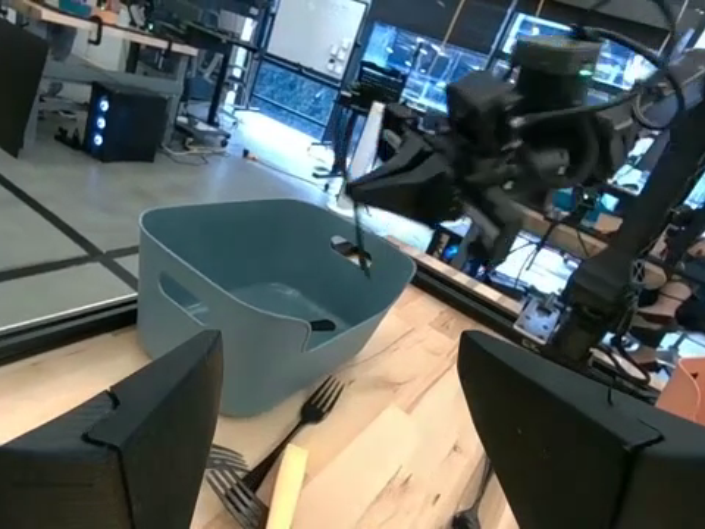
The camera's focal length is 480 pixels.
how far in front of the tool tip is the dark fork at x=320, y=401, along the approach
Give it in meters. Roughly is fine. 0.28 m
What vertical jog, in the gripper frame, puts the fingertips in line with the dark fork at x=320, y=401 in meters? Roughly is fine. down by 0.21 m
